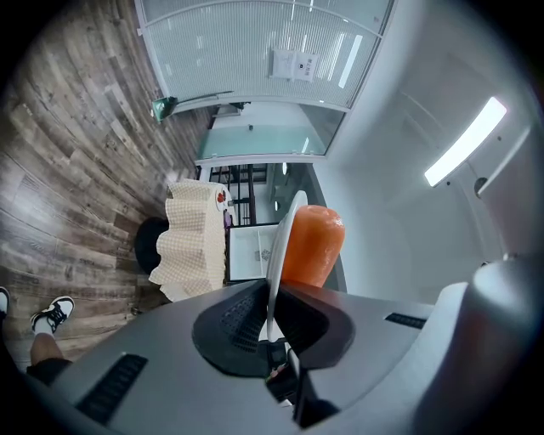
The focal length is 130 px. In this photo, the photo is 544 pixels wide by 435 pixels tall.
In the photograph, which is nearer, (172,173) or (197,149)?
(172,173)

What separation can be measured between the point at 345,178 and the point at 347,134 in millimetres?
803

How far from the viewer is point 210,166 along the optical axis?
1.92 meters

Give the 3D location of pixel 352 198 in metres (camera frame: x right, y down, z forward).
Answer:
(1.362, -0.313, 1.939)

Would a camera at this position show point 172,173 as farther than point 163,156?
Yes

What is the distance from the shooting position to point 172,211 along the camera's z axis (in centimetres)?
53.9

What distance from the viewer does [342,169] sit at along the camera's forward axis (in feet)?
7.25

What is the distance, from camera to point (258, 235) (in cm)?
93.4

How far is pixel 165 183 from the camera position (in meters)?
1.08

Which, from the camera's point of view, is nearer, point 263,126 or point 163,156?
point 163,156

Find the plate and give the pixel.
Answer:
[278,245]

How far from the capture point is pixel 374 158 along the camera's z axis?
192.2 cm

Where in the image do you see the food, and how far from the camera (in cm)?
(312, 244), 9.7 cm

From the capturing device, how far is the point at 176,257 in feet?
1.62

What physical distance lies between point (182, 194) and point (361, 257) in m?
2.10

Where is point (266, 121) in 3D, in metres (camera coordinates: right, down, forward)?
(-0.099, -1.999, 2.305)

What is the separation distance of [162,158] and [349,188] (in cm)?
268.9

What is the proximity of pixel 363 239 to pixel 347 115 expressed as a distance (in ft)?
5.74

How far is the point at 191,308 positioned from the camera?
0.06 meters
